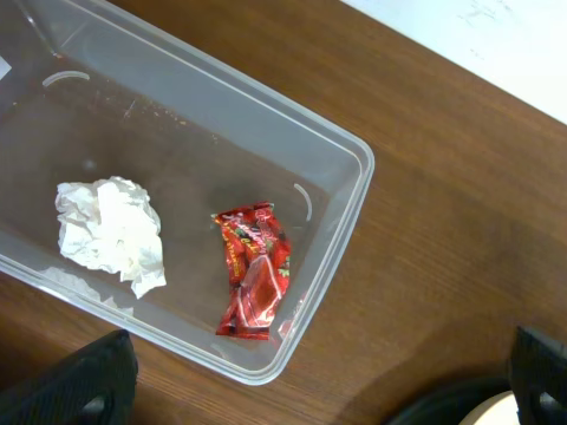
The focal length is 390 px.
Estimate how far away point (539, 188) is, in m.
0.434
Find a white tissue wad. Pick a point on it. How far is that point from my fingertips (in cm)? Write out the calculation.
Where the fingertips would meet: pixel (320, 349), depth: about 9.5 cm
White tissue wad: pixel (109, 241), depth: about 29.8 cm
Ahead = object depth - fingertip depth = 29.8 - 9.5 = 20.3 cm
Right of the fingertips: about -16.7 cm
Down from the fingertips: about -1.2 cm
Total distance = sqrt(ahead^2 + right^2 + down^2) = sqrt(20.3^2 + (-16.7)^2 + (-1.2)^2) = 26.3 cm
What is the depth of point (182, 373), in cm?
31.2
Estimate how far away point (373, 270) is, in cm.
36.9
